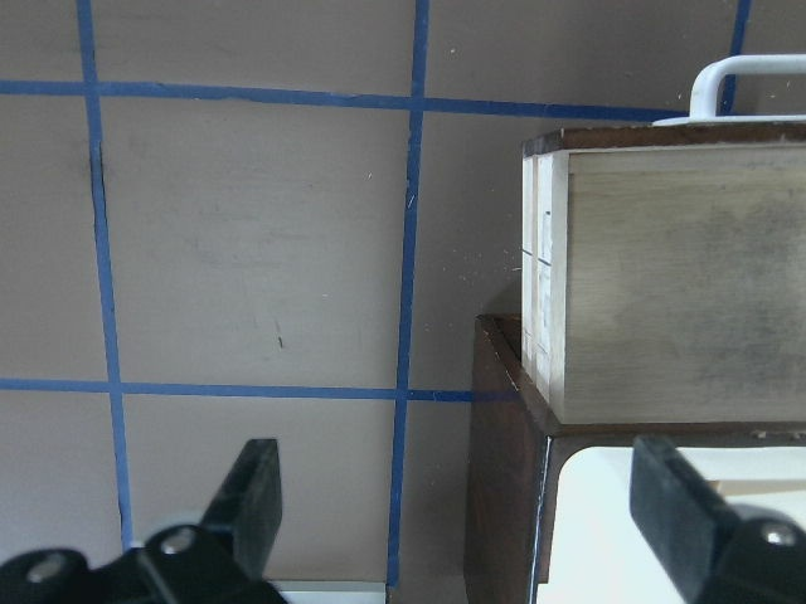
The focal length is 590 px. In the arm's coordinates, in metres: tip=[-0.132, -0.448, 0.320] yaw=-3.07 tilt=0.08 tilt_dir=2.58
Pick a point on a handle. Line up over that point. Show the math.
Handle: pixel (746, 63)
Where the gripper would land: (410, 249)
Gap right in the image ≈ 0.164 m
Gap up in the image ≈ 0.117 m
Image right, in the arm's axes = (cos(yaw), sin(yaw)) = (cos(-3.07), sin(-3.07)) = (-0.997, -0.072)
Image up, in the arm's axes = (-sin(yaw), cos(yaw)) = (0.072, -0.997)
Move = gap right × image right + gap up × image up = 0.164 × (-0.997, -0.072) + 0.117 × (0.072, -0.997) = (-0.155, -0.128) m
New position = tip + move = (-0.132, -0.448) + (-0.155, -0.128) = (-0.287, -0.576) m
Distance to move = √((-0.155)² + (-0.128)²) = 0.201 m
Lined up already (within 0.02 m)? 0.201 ≥ 0.02, so no
